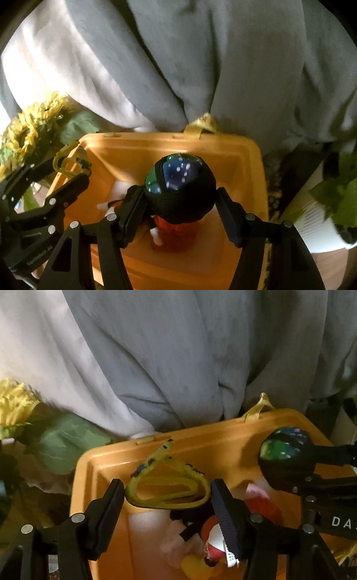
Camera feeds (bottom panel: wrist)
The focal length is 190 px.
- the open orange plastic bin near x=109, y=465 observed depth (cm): 19.4
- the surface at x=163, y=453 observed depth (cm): 11.6
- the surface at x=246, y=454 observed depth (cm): 23.9
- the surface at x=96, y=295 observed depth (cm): 13.9
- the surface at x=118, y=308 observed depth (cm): 14.3
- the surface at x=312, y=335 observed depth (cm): 15.1
